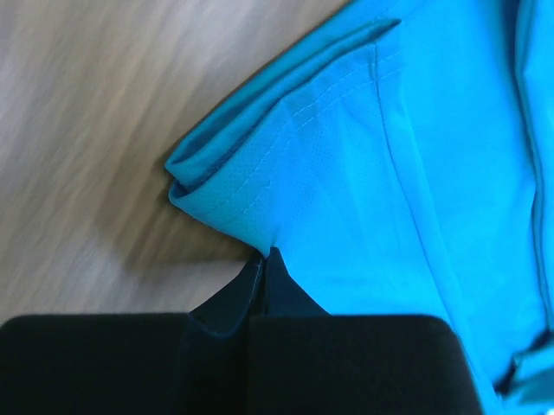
Is the spot at (413, 201) less than 41cm from the camera? -> Yes
Is the spot at (159, 281) less than 7cm from the camera? -> No
Is the spot at (300, 227) less than 29cm from the camera? -> Yes
Is the spot at (319, 129) less than 32cm from the camera? -> Yes
